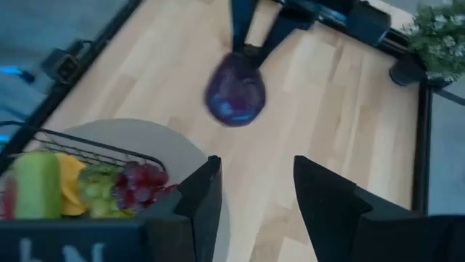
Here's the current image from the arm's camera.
Input: lateral/vertical alignment correction for the eggplant seen at (234, 92)
[mm]
Output: Left by 9 millimeters, then up by 18 millimeters
Input: Tell me the distance from the viewpoint to the eggplant seen at (234, 92). [mm]
Output: Approx. 187 millimeters
